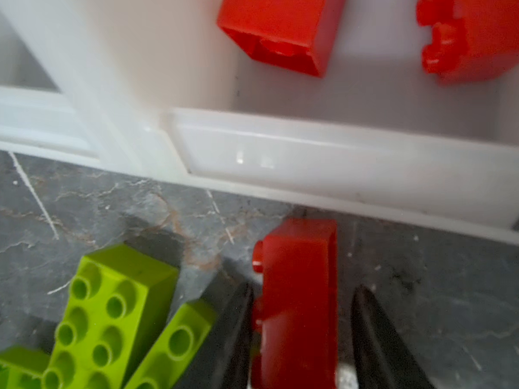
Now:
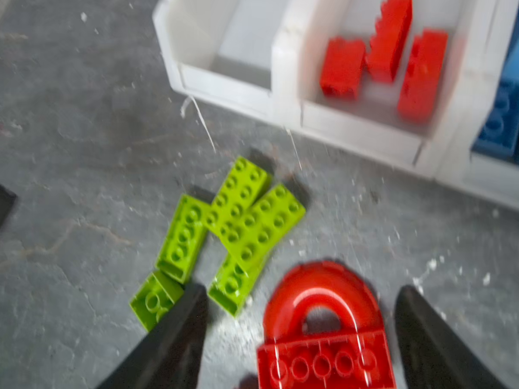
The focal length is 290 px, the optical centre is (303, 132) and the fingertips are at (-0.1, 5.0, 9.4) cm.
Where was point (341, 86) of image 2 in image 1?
[279, 45]
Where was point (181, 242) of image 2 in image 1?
out of view
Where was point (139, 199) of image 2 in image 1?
out of view
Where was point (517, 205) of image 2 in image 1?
out of view
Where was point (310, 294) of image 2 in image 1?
out of view
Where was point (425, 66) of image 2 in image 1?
out of view
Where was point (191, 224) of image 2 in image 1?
out of view
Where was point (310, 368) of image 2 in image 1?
out of view
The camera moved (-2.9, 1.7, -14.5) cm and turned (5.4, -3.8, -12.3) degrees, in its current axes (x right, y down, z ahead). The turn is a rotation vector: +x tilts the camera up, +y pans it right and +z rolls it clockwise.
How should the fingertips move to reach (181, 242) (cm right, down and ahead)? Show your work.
In image 1: out of view, so can't triangulate
Depth by eye: about 26.1 cm
Right of the camera: about -10.9 cm
Down from the camera: about 9.2 cm
From the fingertips = (right, down, depth) - fingertips = (-10.9, 9.2, 26.1) - (-0.1, 5.0, 9.4) = (-10.8, 4.2, 16.7) cm
Between the fingers? no
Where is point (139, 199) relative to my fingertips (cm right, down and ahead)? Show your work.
In image 1: out of view, so can't triangulate
Depth by eye: about 29.2 cm
Right of the camera: about -16.4 cm
Down from the camera: about 6.2 cm
From the fingertips = (right, down, depth) - fingertips = (-16.4, 6.2, 29.2) - (-0.1, 5.0, 9.4) = (-16.3, 1.2, 19.8) cm
Between the fingers? no
